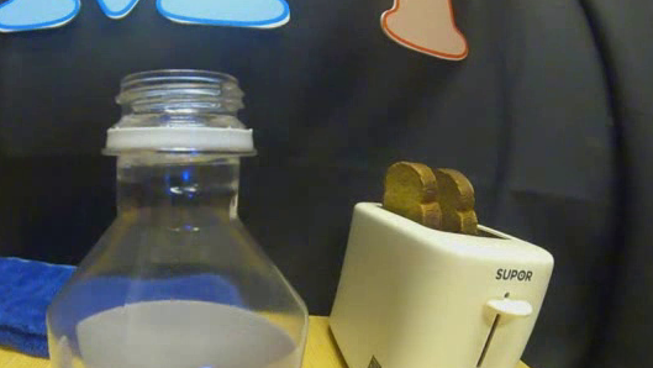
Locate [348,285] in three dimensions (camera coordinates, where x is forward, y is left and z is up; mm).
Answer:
(386, -26, -113)

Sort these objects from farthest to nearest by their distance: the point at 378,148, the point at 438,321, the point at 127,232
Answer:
the point at 378,148 → the point at 438,321 → the point at 127,232

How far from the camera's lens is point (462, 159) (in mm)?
501

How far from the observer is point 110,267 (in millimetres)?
65

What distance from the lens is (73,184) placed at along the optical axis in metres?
0.362

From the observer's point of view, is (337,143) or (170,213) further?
(337,143)

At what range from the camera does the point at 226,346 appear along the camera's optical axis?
6.4cm

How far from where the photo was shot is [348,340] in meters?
0.345

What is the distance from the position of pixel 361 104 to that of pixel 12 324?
0.441 meters

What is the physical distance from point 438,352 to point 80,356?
0.783ft

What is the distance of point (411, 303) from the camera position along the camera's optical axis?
0.836ft

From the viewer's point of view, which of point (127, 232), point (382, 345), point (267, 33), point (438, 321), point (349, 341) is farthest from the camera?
point (267, 33)

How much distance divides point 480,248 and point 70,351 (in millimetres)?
237

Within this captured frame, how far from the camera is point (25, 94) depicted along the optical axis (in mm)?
335

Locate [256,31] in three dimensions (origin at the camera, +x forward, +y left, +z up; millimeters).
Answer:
(410, 63, 196)

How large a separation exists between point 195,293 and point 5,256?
453mm

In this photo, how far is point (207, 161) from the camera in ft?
0.237

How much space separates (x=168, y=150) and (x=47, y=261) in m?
0.425

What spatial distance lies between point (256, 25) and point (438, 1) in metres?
0.276

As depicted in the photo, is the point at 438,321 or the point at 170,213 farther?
the point at 438,321

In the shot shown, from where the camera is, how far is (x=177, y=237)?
70mm

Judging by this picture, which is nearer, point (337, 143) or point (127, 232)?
point (127, 232)

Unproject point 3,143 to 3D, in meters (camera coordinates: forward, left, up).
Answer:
(0.331, 0.352, 0.069)
